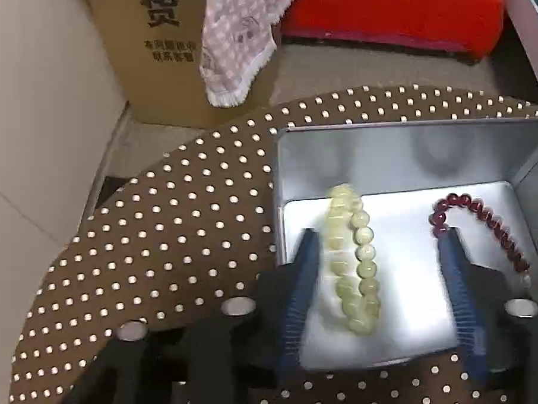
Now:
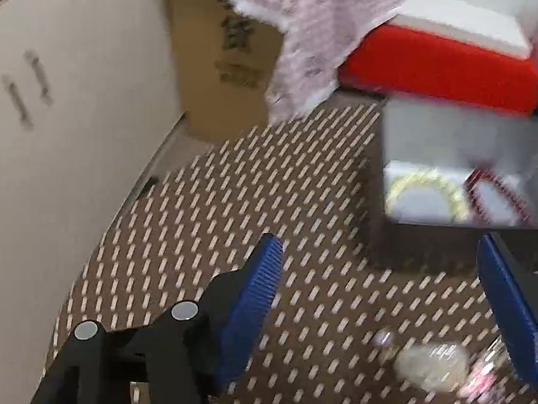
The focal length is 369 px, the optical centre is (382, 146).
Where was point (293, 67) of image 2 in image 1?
[220, 36]
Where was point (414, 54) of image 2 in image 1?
out of view
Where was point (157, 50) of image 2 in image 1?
[83, 44]
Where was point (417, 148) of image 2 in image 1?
[346, 179]
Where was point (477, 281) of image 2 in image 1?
[451, 354]
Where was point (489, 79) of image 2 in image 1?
[447, 10]
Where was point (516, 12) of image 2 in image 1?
out of view
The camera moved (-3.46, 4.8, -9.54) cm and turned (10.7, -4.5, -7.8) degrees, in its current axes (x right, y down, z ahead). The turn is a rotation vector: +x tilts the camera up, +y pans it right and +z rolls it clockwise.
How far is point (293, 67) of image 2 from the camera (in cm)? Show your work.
In image 1: (220, 36)
Lens distortion: too large to triangulate
Estimated depth ≈ 74.5 cm
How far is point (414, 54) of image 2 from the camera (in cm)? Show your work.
In image 1: out of view, so can't triangulate
Estimated depth ≈ 128.8 cm
